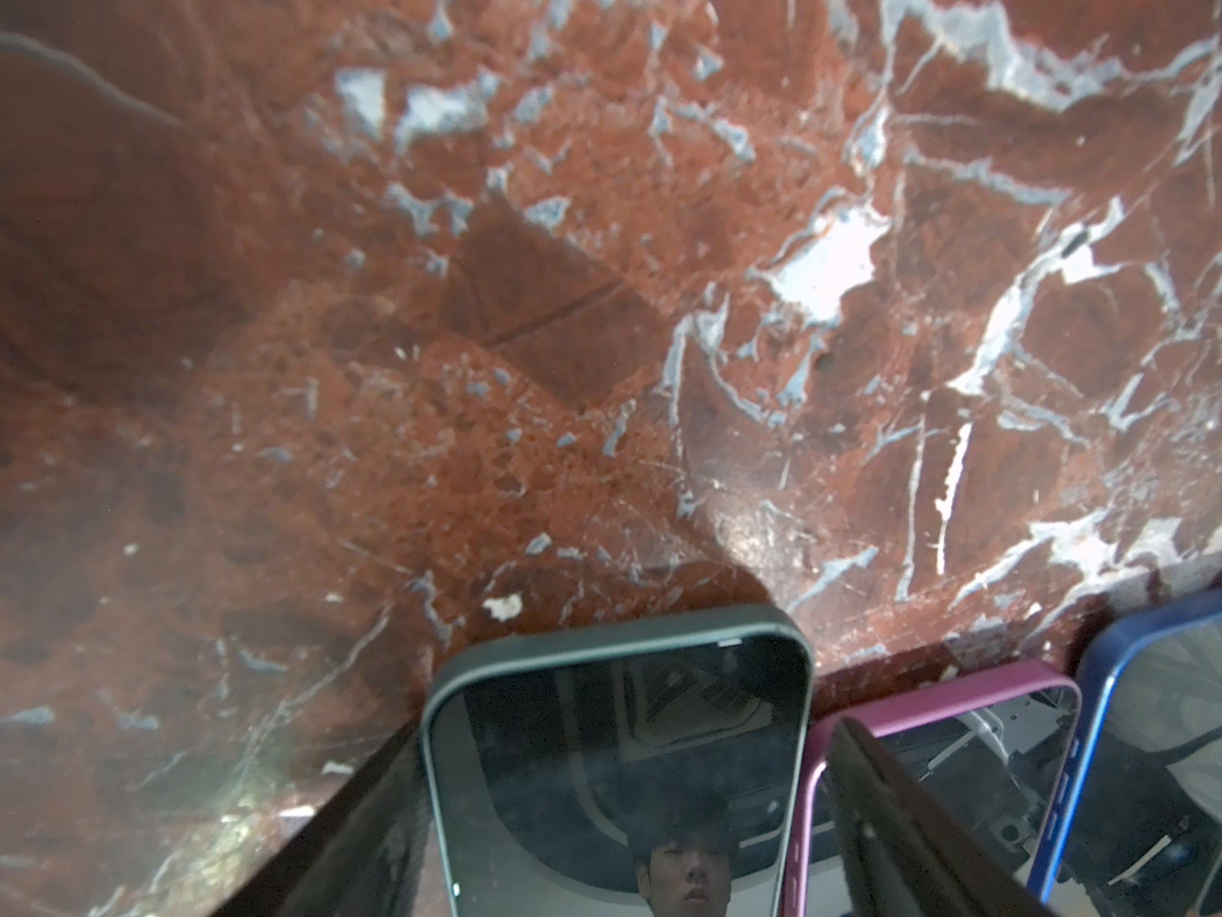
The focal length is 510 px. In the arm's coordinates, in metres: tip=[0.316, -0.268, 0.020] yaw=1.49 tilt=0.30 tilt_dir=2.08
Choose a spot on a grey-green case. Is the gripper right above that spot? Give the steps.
Grey-green case: pixel (613, 792)
Going straight down, the gripper lands at: (630, 746)
Offset right in the picture ≈ -0.003 m
Offset up in the picture ≈ -0.009 m
Picture right, in the arm's axes = (cos(yaw), sin(yaw)) = (cos(1.49), sin(1.49)) = (0.081, 0.997)
Picture up, in the arm's axes = (-sin(yaw), cos(yaw)) = (-0.997, 0.081)
Move = offset right * picture right + offset up * picture up = -0.003 * (0.081, 0.997) + (-0.009) * (-0.997, 0.081) = (0.009, -0.004) m
New position = tip + move = (0.316, -0.268) + (0.009, -0.004) = (0.325, -0.272) m
Length of the move = sqrt(0.009^2 + (-0.004)^2) = 0.010 m
Lined up (within 0.02 m)? 0.010 < 0.02, so yes
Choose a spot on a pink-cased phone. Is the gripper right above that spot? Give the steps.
Pink-cased phone: pixel (954, 705)
Going straight down, the gripper lands at: (630, 746)
Offset right in the picture ≈ 0.072 m
Offset up in the picture ≈ -0.005 m, ignoring height (the point only appears above the landing spot because of the viewpoint)
Picture right, in the arm's axes = (cos(yaw), sin(yaw)) = (cos(1.49), sin(1.49)) = (0.081, 0.997)
Picture up, in the arm's axes = (-sin(yaw), cos(yaw)) = (-0.997, 0.081)
Move = offset right * picture right + offset up * picture up = 0.072 * (0.081, 0.997) + (-0.005) * (-0.997, 0.081) = (0.011, 0.071) m
New position = tip + move = (0.316, -0.268) + (0.011, 0.071) = (0.327, -0.197) m
Length of the move = sqrt(0.011^2 + 0.071^2) = 0.072 m
Lined up (within 0.02 m)? 0.072 >= 0.02, so no
